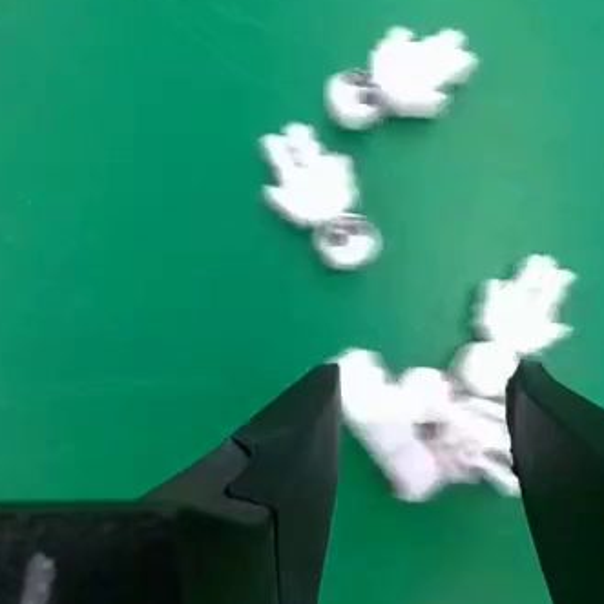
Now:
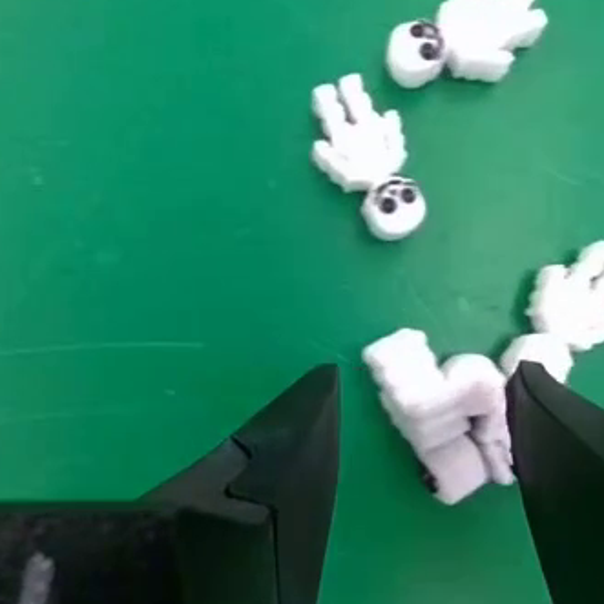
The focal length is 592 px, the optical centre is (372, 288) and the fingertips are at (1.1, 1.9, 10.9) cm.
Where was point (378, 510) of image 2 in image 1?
[346, 513]
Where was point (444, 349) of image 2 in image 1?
[399, 363]
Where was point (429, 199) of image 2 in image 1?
[380, 230]
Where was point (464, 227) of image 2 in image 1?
[413, 252]
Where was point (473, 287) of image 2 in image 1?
[423, 305]
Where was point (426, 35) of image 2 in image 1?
[359, 83]
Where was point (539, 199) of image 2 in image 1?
[480, 221]
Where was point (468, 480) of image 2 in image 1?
[424, 481]
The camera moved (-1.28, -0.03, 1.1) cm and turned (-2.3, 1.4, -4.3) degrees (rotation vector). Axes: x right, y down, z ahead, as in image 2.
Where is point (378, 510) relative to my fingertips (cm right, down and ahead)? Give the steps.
Match in image 1: (346, 513)
Lens distortion: small
Corrected for the turn = (346, 513) rotated by (2.3, -1.4, 4.3) degrees = (316, 484)
Parallax in x = 316 - 378 = -62 px
Pixels from centre = 316 - 372 = -56 px
Depth = (focal length * move right - pixels from centre * move ahead) / parallax = (592 * (-1.28) - (-56) * 1.1) / (-62) = (-757.76 - (-61.6)) / (-62) = -696.16 / (-62) = 11.2 cm
Right of the camera = (x - centre x) * depth / focal length = (378 - 372) * 11.2 / 592 = 0.1 cm
Down from the camera = (y - centre y) * depth / focal length = (510 - 288) * 11.2 / 592 = 4.2 cm
From the fingertips = (right, down, depth) - fingertips = (0.1, 4.2, 11.2) - (1.1, 1.9, 10.9) = (-1.0, 2.3, 0.3) cm
If I closed now, would that point be between the fingertips? no
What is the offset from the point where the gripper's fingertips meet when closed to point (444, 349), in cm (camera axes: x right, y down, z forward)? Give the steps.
Match in image 1: (399, 363)
Lens distortion: small
Corrected for the turn = (399, 363) rotated by (2.3, -1.4, 4.3) degrees = (380, 340)
Parallax in x = 380 - 444 = -64 px
Pixels from centre = 380 - 372 = 8 px
Depth = (focal length * move right - pixels from centre * move ahead) / parallax = (592 * (-1.28) - 8 * 1.1) / (-64) = (-757.76 - 8.8) / (-64) = -766.56 / (-64) = 12.0 cm
Right of the camera = (x - centre x) * depth / focal length = (444 - 372) * 12.0 / 592 = 1.5 cm
Down from the camera = (y - centre y) * depth / focal length = (349 - 288) * 12.0 / 592 = 1.2 cm
From the fingertips = (right, down, depth) - fingertips = (1.5, 1.2, 12.0) - (1.1, 1.9, 10.9) = (0.4, -0.7, 1.1) cm
If I closed now, would that point be between the fingertips? maybe
